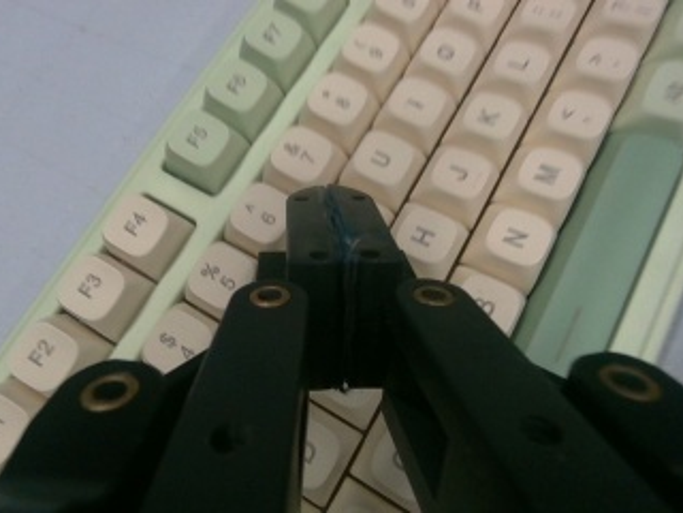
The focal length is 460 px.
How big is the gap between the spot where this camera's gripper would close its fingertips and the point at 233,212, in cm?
2.5

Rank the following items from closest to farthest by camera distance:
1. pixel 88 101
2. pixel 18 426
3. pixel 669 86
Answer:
pixel 18 426 < pixel 669 86 < pixel 88 101

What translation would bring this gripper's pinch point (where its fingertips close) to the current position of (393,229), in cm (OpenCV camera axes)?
(1.7, -0.2, 1.0)

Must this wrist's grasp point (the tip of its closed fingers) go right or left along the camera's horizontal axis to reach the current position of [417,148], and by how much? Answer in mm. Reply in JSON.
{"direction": "right", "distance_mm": 24}

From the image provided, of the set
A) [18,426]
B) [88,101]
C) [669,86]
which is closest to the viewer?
[18,426]

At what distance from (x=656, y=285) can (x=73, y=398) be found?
123 mm

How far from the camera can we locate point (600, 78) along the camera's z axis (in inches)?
4.92

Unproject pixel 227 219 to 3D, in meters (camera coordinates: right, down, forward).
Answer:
(-0.030, -0.010, 0.120)

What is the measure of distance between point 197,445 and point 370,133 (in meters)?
0.094

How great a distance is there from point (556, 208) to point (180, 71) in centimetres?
14.6

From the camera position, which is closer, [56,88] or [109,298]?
[109,298]

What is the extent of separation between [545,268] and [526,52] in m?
0.059

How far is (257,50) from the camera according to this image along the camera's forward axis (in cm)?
12.8

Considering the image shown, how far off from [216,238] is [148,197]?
2.7 cm

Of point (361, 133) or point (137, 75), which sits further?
point (137, 75)

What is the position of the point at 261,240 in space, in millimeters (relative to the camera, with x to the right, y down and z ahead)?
(-20, -4, 113)

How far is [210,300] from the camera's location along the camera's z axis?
0.356ft

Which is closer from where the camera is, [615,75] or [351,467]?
[351,467]

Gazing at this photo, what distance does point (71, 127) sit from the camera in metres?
0.176

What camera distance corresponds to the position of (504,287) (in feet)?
0.356

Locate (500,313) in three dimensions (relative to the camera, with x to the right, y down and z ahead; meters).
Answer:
(0.035, 0.013, 0.108)

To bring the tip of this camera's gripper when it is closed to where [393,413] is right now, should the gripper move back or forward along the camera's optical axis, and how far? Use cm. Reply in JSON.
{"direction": "back", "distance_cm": 2.7}

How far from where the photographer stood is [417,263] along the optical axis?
0.112 metres

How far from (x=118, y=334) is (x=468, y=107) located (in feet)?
0.353

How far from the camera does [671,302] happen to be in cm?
11.5

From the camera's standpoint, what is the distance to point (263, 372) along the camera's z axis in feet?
0.198

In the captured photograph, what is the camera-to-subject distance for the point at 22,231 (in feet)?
0.530
